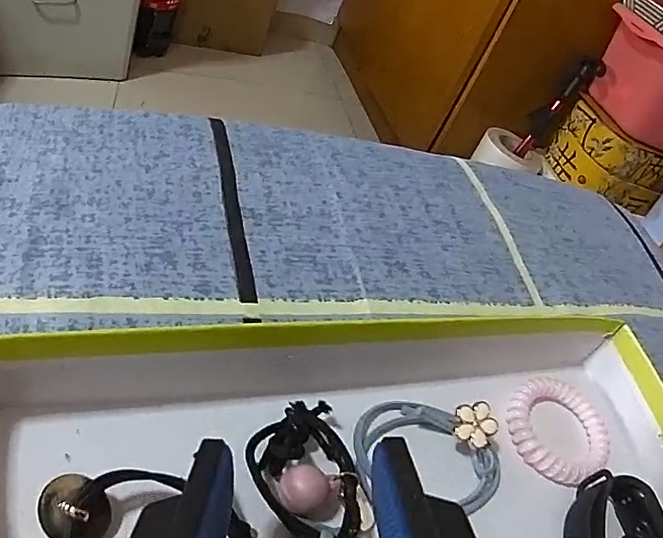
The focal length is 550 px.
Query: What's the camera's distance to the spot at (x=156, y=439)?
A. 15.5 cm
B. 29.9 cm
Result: A.
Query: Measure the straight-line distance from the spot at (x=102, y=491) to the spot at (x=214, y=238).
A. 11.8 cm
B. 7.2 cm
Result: A.
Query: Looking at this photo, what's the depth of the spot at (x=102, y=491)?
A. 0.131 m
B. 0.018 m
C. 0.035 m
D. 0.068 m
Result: A.
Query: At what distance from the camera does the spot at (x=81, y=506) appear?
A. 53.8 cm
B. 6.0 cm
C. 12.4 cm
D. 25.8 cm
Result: C.
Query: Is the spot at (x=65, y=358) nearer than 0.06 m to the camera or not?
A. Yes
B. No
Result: B.
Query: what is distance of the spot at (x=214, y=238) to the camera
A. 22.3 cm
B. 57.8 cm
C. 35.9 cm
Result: A.
